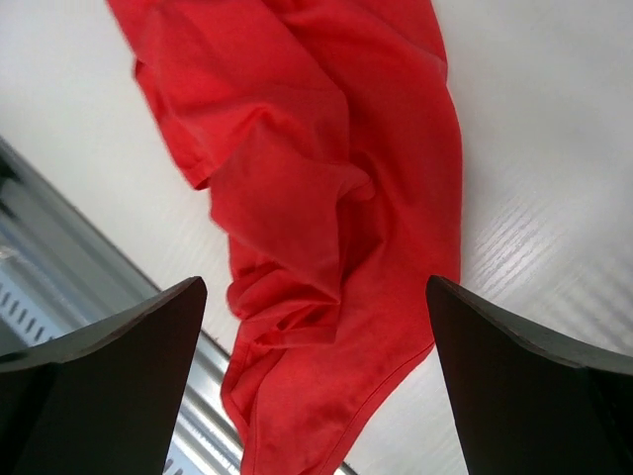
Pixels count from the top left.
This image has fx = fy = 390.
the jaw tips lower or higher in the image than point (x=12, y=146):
lower
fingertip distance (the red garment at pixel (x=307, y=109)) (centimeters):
8.3
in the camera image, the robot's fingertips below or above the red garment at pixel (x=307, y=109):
below
